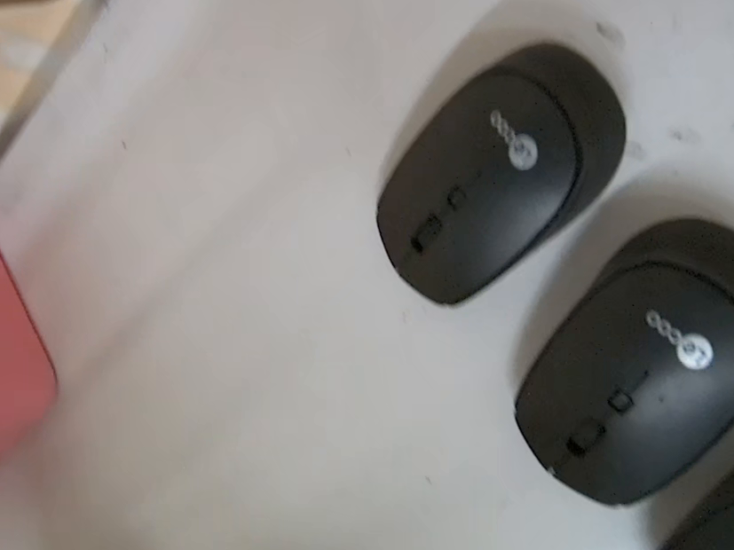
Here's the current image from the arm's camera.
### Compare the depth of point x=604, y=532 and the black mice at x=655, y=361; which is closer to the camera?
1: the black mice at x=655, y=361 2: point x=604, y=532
1

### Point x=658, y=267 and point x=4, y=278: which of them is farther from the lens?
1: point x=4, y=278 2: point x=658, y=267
1

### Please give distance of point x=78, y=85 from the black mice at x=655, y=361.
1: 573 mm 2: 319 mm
2

